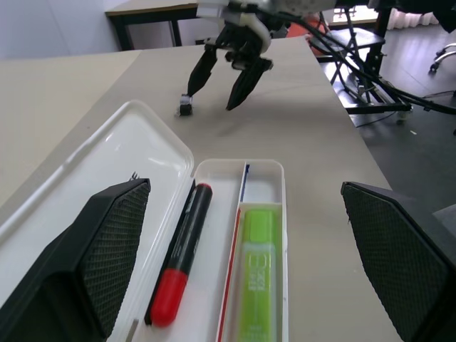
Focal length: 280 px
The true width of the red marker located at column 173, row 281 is 1.6 cm.
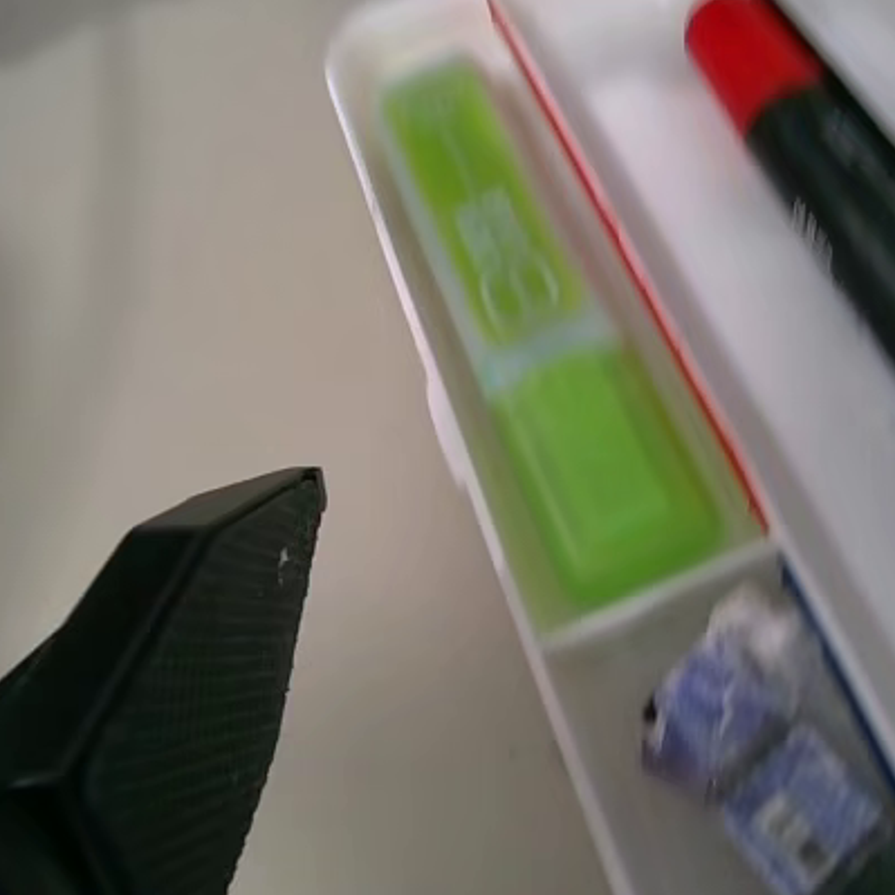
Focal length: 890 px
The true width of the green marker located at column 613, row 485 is 2.4 cm.
